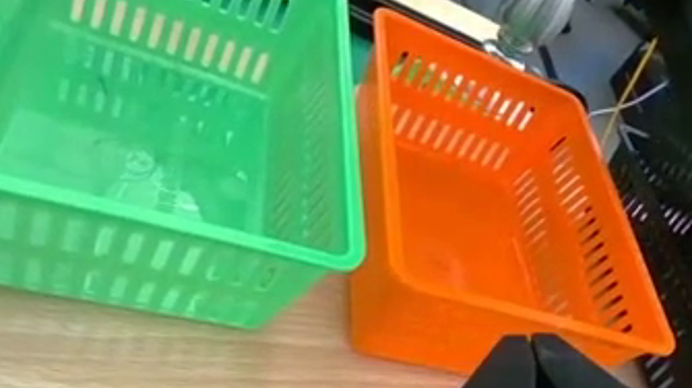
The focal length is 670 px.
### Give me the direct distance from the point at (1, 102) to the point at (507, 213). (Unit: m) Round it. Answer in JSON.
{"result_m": 0.21}

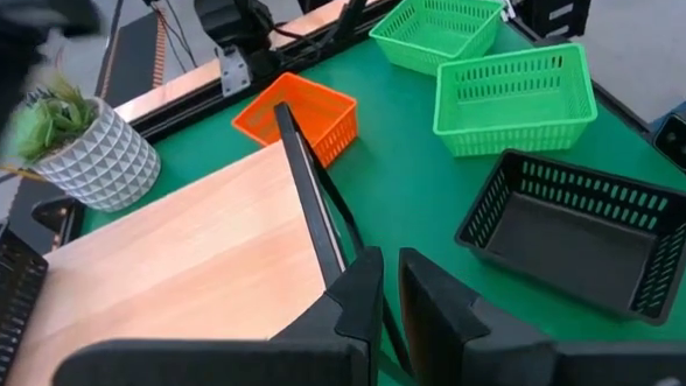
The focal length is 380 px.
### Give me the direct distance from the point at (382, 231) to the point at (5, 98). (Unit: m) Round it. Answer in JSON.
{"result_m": 0.33}

